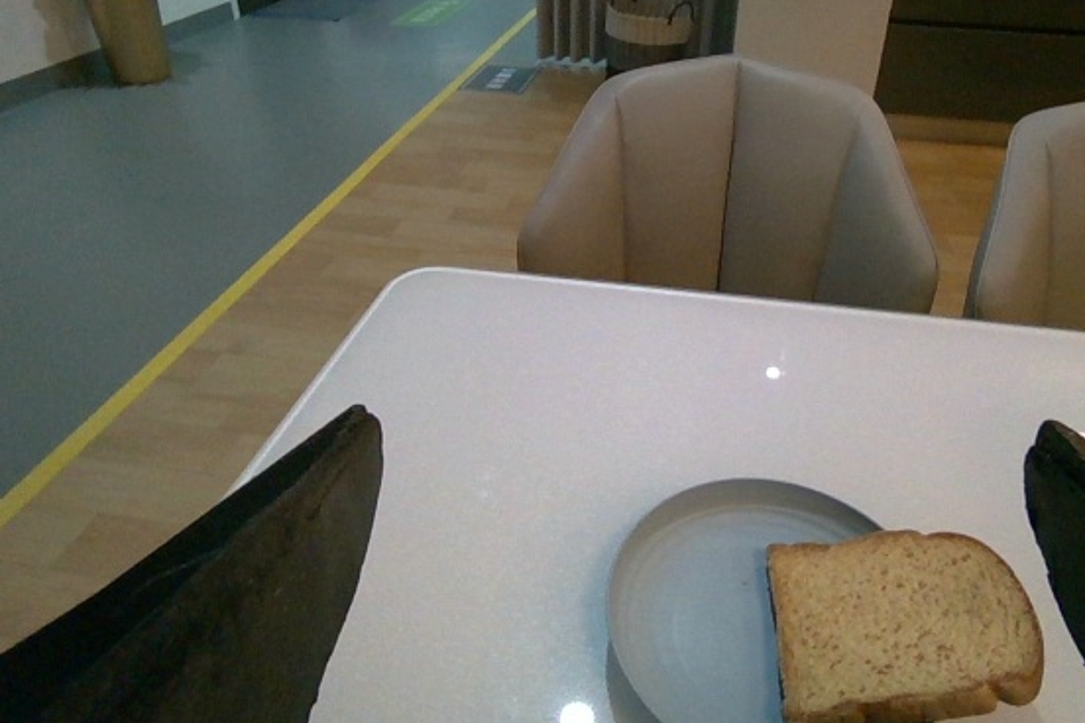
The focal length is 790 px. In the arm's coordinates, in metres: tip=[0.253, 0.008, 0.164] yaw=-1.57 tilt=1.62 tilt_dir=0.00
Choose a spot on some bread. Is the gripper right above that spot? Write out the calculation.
Bread: pixel (903, 627)
Spot straight below the gripper: below the picture
Error right in the picture ≈ 0.152 m
Error up in the picture ≈ 0.208 m
Picture right, in the arm's axes = (cos(yaw), sin(yaw)) = (cos(-1.57), sin(-1.57)) = (0.001, -1.000)
Picture up, in the arm's axes = (-sin(yaw), cos(yaw)) = (1.000, 0.001)
Move = error right × picture right + error up × picture up = 0.152 × (0.001, -1.000) + 0.208 × (1.000, 0.001) = (0.208, -0.152) m
Goal = tip + move = (0.253, 0.008) + (0.208, -0.152) = (0.461, -0.144) m
Length of the move = √(0.208² + (-0.152)²) = 0.258 m
Lined up (within 0.02 m)? 0.258 ≥ 0.02, so no
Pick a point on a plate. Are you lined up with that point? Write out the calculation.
Plate: pixel (688, 598)
Spot straight below the gripper: below the picture
Error right in the picture ≈ 0.041 m
Error up in the picture ≈ 0.257 m
Picture right, in the arm's axes = (cos(yaw), sin(yaw)) = (cos(-1.57), sin(-1.57)) = (0.001, -1.000)
Picture up, in the arm's axes = (-sin(yaw), cos(yaw)) = (1.000, 0.001)
Move = error right × picture right + error up × picture up = 0.041 × (0.001, -1.000) + 0.257 × (1.000, 0.001) = (0.257, -0.041) m
Goal = tip + move = (0.253, 0.008) + (0.257, -0.041) = (0.510, -0.033) m
Length of the move = √(0.257² + (-0.041)²) = 0.260 m
Lined up (within 0.02 m)? 0.260 ≥ 0.02, so no
